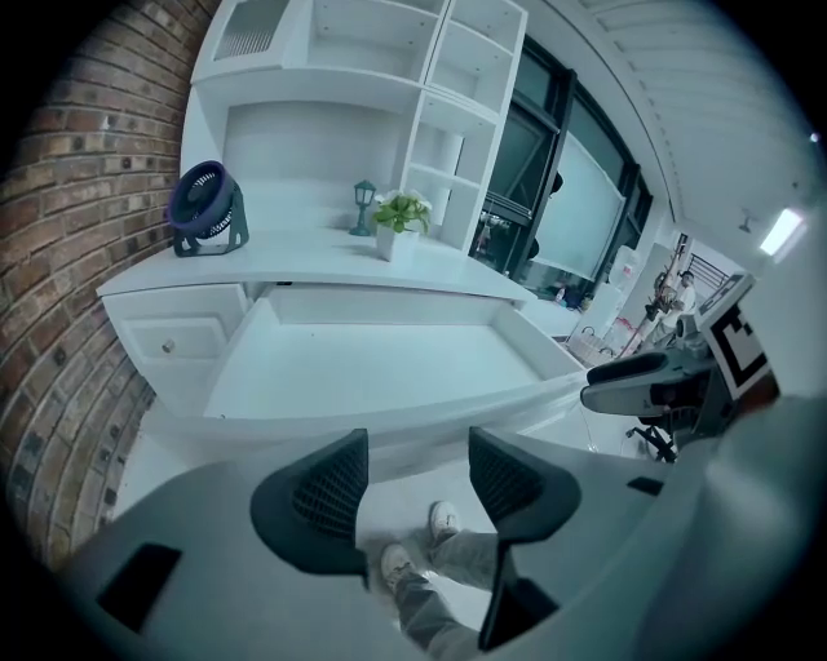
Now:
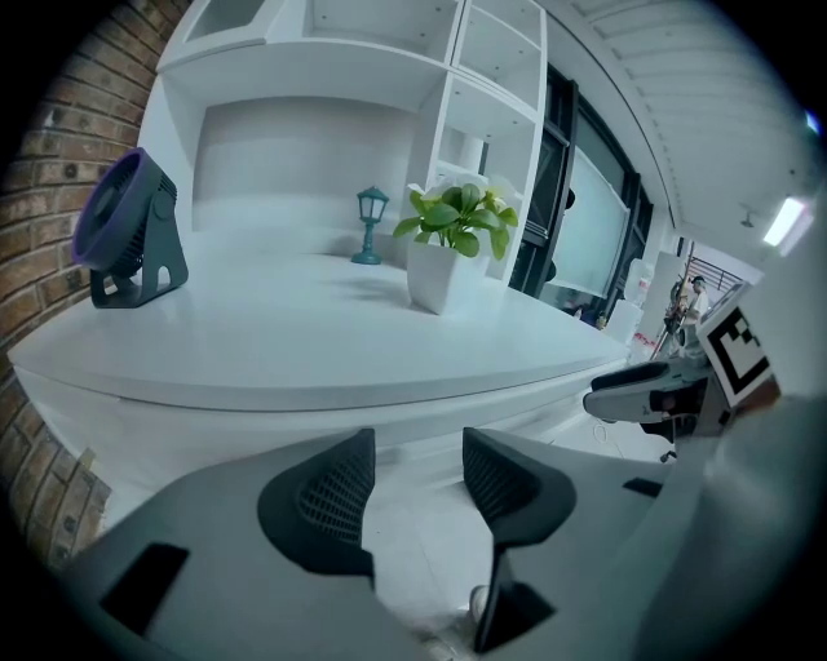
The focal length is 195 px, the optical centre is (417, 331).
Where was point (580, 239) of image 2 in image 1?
[567, 222]
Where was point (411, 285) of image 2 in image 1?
[377, 248]
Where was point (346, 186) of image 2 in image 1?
[344, 174]
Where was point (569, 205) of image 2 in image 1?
[555, 189]
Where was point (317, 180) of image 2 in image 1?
[322, 168]
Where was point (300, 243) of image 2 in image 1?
[309, 219]
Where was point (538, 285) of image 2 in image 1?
[520, 261]
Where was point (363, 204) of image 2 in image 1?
[358, 193]
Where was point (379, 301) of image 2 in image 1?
[360, 256]
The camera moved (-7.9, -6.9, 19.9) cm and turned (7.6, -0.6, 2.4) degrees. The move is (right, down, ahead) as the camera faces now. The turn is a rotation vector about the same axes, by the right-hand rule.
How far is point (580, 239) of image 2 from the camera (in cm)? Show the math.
Match in image 1: (567, 222)
Lens distortion: too large to triangulate
Estimated depth ≈ 139.5 cm
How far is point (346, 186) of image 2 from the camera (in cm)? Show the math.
Match in image 1: (344, 174)
Lens distortion: too large to triangulate
Estimated depth ≈ 53.4 cm
